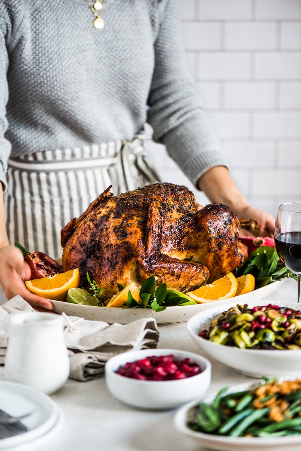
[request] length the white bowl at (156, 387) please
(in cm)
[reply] Around 12.9cm, longest side.
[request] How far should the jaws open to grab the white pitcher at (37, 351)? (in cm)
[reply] About 7.9cm across.
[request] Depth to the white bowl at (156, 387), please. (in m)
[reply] Around 0.943m.
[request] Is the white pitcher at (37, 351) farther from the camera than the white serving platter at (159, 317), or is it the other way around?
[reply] The white serving platter is more distant.
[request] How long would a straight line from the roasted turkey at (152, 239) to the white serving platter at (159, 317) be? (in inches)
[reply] Approximately 5.9in.
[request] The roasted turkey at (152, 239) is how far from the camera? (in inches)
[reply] 52.3in or so.
